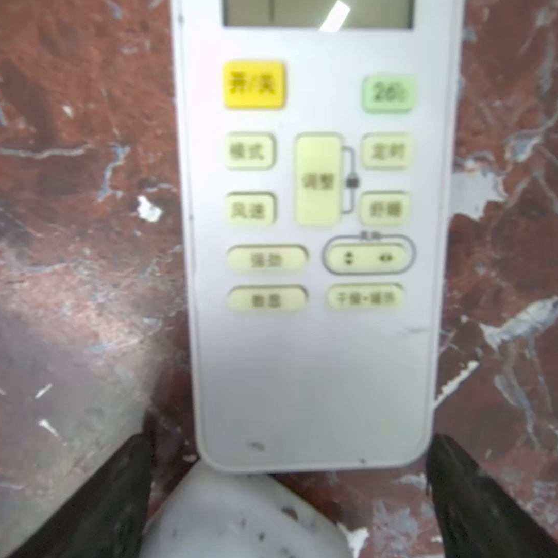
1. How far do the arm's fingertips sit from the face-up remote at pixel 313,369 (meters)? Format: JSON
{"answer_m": 0.033}
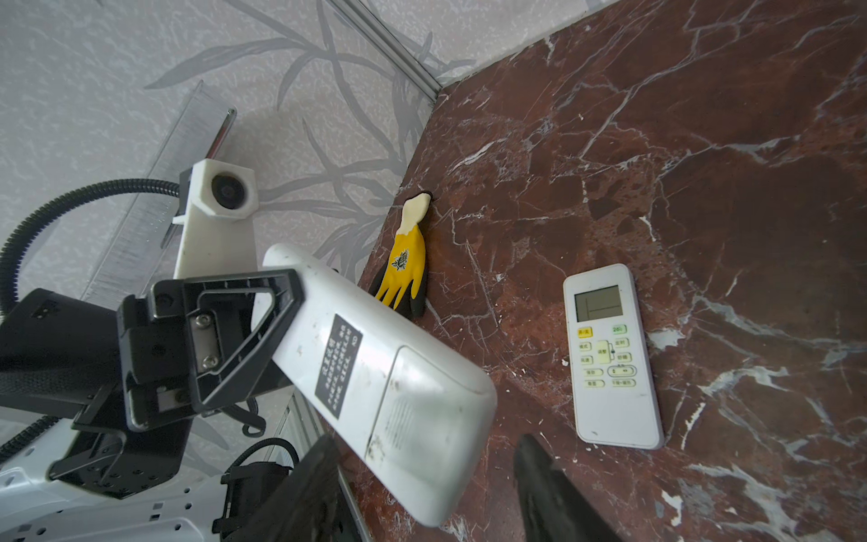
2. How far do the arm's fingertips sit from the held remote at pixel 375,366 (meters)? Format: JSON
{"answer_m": 0.030}
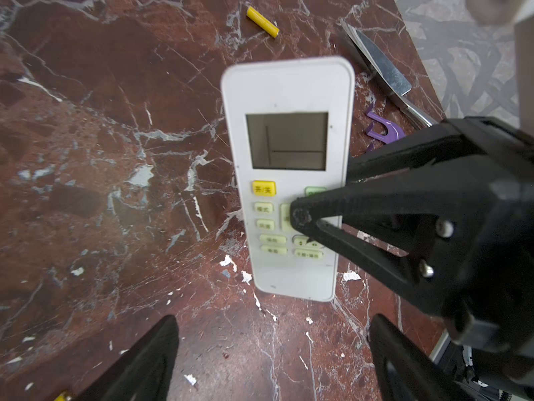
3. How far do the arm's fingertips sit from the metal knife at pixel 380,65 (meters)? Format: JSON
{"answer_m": 0.393}
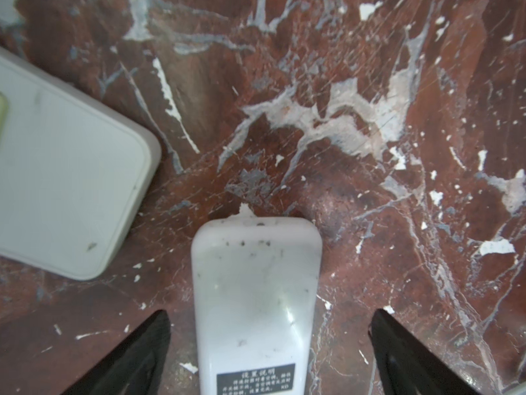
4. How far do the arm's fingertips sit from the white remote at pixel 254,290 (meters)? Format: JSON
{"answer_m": 0.016}
